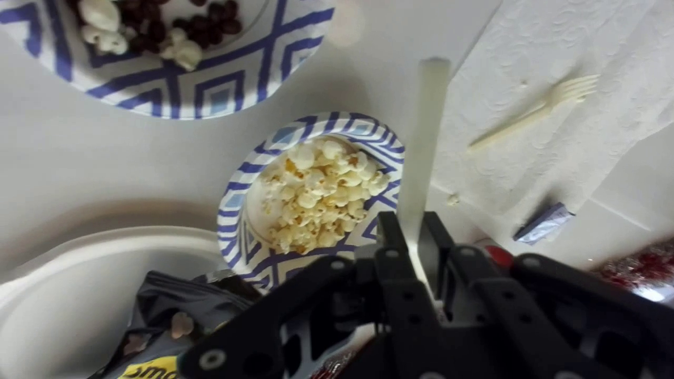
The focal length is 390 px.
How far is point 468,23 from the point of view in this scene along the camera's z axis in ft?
0.951

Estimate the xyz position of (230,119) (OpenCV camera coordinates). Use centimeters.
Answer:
(-6.9, -4.6, 24.2)

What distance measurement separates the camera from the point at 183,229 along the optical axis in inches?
10.29

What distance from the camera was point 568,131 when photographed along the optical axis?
1.403 ft

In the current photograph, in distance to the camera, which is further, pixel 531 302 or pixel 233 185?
pixel 233 185

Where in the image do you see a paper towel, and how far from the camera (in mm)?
[526, 168], 416 mm

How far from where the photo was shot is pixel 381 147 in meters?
0.268

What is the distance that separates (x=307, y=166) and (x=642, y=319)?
210 mm

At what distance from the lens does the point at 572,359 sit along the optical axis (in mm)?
74

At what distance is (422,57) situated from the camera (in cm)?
28.6

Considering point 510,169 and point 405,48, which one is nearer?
point 405,48

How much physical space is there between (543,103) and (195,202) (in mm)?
336

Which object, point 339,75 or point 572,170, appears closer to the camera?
point 339,75

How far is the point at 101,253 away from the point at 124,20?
5.51 inches

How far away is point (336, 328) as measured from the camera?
0.123 meters

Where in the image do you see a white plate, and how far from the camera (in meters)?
(58, 316), 0.258 meters

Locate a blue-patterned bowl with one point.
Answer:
[221,100]

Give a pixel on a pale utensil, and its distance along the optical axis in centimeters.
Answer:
(429,127), 14.6 centimeters

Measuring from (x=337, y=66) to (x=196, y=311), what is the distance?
0.621ft

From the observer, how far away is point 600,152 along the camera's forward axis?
1.594ft

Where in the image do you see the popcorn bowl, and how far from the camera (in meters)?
(235, 185), 0.232 meters

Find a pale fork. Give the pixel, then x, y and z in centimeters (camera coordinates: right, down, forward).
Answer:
[533,115], at (19.1, -7.6, 38.1)

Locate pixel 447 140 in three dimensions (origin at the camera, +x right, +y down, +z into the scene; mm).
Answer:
(95, -46, 342)
